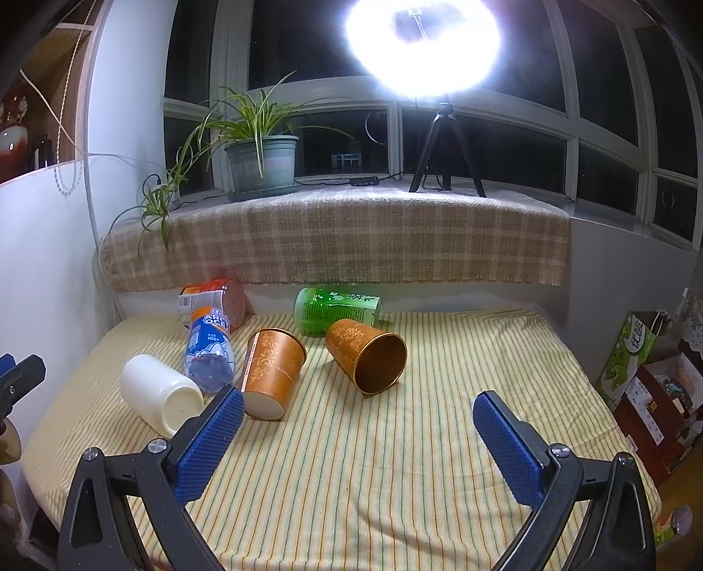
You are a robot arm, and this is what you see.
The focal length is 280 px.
Operator: Which is closer to the camera if you compare point (551, 423) and point (214, 182)?
Robot: point (551, 423)
Operator: how far point (551, 423) from point (472, 175)
In mm, please.
Robot: 374 millimetres
Operator: From where this photo was taken, how far away is point (546, 308) in mm?
Robot: 436 millimetres
Operator: what's the real distance point (416, 487) to point (214, 182)
In mm, please.
Robot: 1232 millimetres
Operator: Estimate the distance between the camera and point (501, 181). In mm, please.
Robot: 1026 millimetres
Operator: How do point (227, 339) and point (472, 175) compare, which is closer to the camera?
Robot: point (227, 339)
